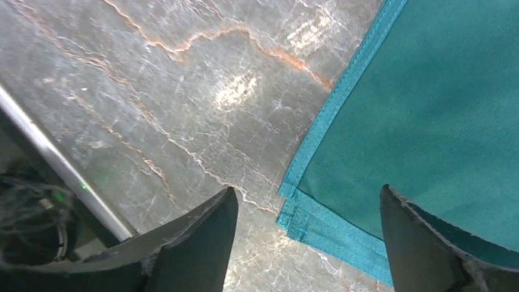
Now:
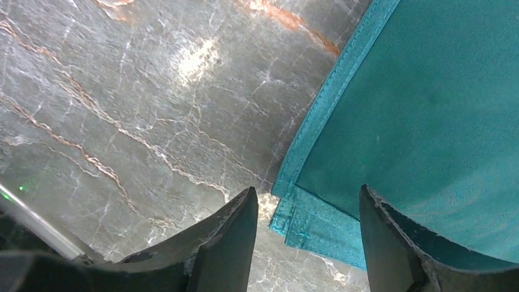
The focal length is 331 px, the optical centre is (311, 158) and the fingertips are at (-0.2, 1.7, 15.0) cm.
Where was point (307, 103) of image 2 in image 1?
[308, 125]
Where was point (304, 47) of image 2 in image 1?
[307, 83]
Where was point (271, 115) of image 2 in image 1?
[281, 133]
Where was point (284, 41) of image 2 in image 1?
[292, 78]
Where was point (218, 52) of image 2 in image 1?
[244, 85]
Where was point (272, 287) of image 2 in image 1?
[276, 276]
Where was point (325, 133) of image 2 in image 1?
[320, 149]
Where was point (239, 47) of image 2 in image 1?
[260, 82]
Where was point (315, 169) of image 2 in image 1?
[313, 176]
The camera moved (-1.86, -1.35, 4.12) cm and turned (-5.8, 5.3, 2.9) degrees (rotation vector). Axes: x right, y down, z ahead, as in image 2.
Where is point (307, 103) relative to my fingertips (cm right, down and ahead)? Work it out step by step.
Same point in image 1: (308, 125)
Lens distortion: small
With the camera's turn undone = (308, 125) rotated by (5.8, -5.3, -2.9) degrees = (274, 91)
Disparity in x = 274 - 307 = -33 px
Pixels from centre = 274 - 311 = -37 px
Depth = (focal length · move right - pixels from centre · move ahead) / disparity = (331 · (-1.86) - (-37) · 4.12) / (-33) = (-615.66 - (-152.44)) / (-33) = -463.22 / (-33) = 14.0 cm
Right of the camera = (x - centre x) · depth / focal length = (307 - 311) · 14.0 / 331 = -0.2 cm
Down from the camera = (y - centre y) · depth / focal length = (103 - 158) · 14.0 / 331 = -2.3 cm
From the fingertips = (right, down, depth) - fingertips = (-0.2, -2.3, 14.0) - (-0.2, 1.7, 15.0) = (0.0, -4.0, -1.0) cm
Would closing now pinch that exact spot? no
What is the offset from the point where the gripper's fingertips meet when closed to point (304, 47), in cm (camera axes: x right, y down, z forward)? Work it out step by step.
Same point in image 1: (307, 83)
Lens distortion: small
With the camera's turn undone = (307, 83) rotated by (5.8, -5.3, -2.9) degrees = (271, 47)
Disparity in x = 271 - 304 = -33 px
Pixels from centre = 271 - 311 = -40 px
Depth = (focal length · move right - pixels from centre · move ahead) / disparity = (331 · (-1.86) - (-40) · 4.12) / (-33) = (-615.66 - (-164.8)) / (-33) = -450.86 / (-33) = 13.7 cm
Right of the camera = (x - centre x) · depth / focal length = (304 - 311) · 13.7 / 331 = -0.3 cm
Down from the camera = (y - centre y) · depth / focal length = (47 - 158) · 13.7 / 331 = -4.6 cm
From the fingertips = (right, down, depth) - fingertips = (-0.3, -4.6, 13.7) - (-0.2, 1.7, 15.0) = (-0.1, -6.3, -1.3) cm
Would closing now pinch that exact spot? no
